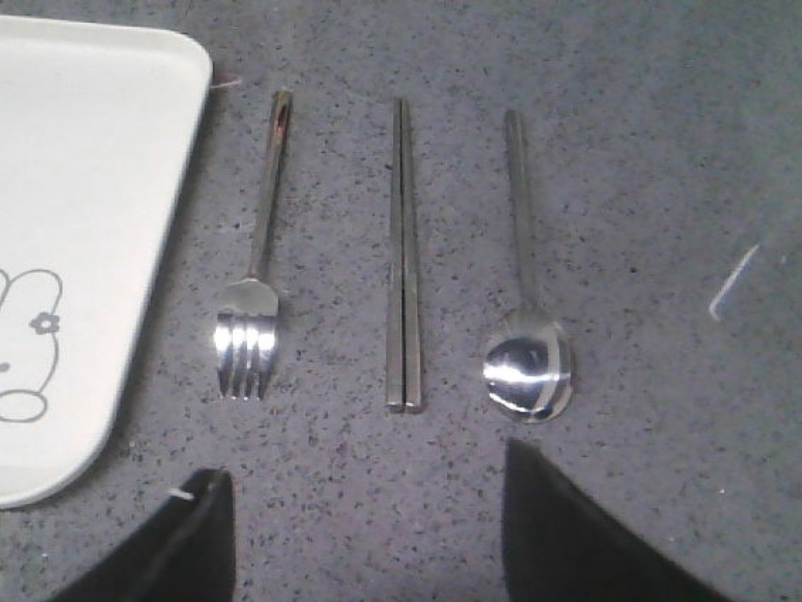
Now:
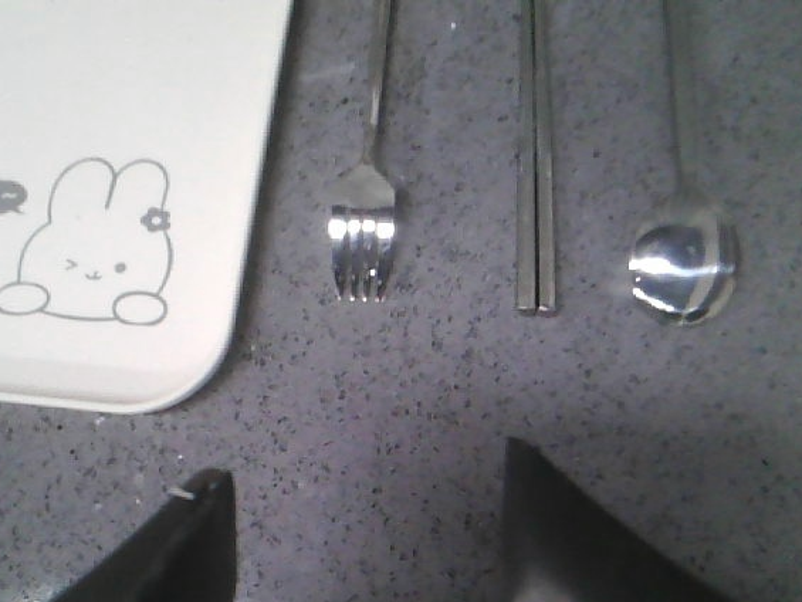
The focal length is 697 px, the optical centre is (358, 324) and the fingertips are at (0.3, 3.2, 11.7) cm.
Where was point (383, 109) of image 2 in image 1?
[271, 233]
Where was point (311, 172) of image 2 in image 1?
[202, 285]
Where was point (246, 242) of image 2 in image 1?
[133, 343]
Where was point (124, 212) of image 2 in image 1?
[14, 316]
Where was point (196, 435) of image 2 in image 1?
[64, 531]
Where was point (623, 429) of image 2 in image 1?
[483, 515]
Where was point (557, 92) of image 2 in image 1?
[422, 227]
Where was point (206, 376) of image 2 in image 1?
[80, 469]
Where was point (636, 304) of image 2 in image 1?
[491, 403]
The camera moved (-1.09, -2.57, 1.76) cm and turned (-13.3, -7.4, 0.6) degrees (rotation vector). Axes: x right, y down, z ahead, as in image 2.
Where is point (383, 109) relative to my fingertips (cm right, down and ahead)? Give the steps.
Match in image 1: (271, 233)
Lens distortion: small
Without the rotation = (271, 233) rotated by (13.3, 7.4, -0.6) degrees = (358, 62)
Parallax in y = 62 − 109 = -47 px
Pixels from centre = 62 − 324 = -262 px
Depth = (focal length × move down − pixels from centre × move ahead) ÷ parallax = (697 × (-2.57) − (-262) × 1.76) ÷ (-47) = (-1791.29 − (-461.12)) ÷ (-47) = -1330.17 ÷ (-47) = 28.3 cm
Right of the camera = (x − centre x) × depth ÷ focal length = (383 − 358) × 28.3 ÷ 697 = 1.0 cm
Down from the camera = (y − centre y) × depth ÷ focal length = (109 − 324) × 28.3 ÷ 697 = -8.7 cm
Offset = (right, down, depth) − fingertips = (1.0, -8.7, 28.3) − (0.3, 3.2, 11.7) = (0.7, -11.9, 16.6) cm
Between the fingers? no
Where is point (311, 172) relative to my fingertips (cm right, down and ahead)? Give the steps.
Match in image 1: (202, 285)
Lens distortion: small
Without the rotation = (202, 285) rotated by (13.3, 7.4, -0.6) degrees = (289, 121)
Parallax in y = 121 − 172 = -51 px
Pixels from centre = 121 − 324 = -203 px
Depth = (focal length × move down − pixels from centre × move ahead) ÷ parallax = (697 × (-2.57) − (-203) × 1.76) ÷ (-51) = (-1791.29 − (-357.28)) ÷ (-51) = -1434.01 ÷ (-51) = 28.1 cm
Right of the camera = (x − centre x) × depth ÷ focal length = (311 − 358) × 28.1 ÷ 697 = -1.9 cm
Down from the camera = (y − centre y) × depth ÷ focal length = (172 − 324) × 28.1 ÷ 697 = -6.1 cm
Offset = (right, down, depth) − fingertips = (-1.9, -6.1, 28.1) − (0.3, 3.2, 11.7) = (-2.2, -9.3, 16.4) cm
Between the fingers? no
